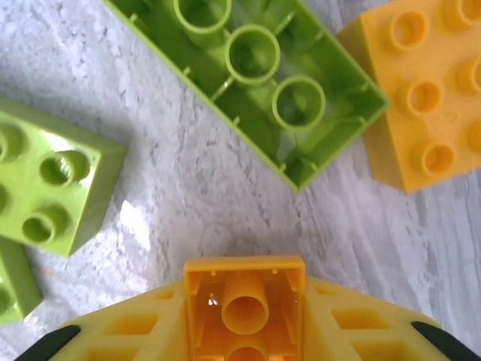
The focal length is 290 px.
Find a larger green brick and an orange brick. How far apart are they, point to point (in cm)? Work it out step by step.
Larger green brick: at (61, 168), depth ≈ 7.8 cm
Orange brick: at (418, 47), depth ≈ 7.1 cm
Offset across the image ≈ 9.6 cm
Depth offset = 7.8 - 7.1 = 0.7 cm
Total distance = √(offset across the image² + depth offset²) = √(9.6² + 0.7²) = 9.6 cm
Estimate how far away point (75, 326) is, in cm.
6.3
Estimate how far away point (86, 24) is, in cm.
8.5
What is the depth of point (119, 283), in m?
0.102
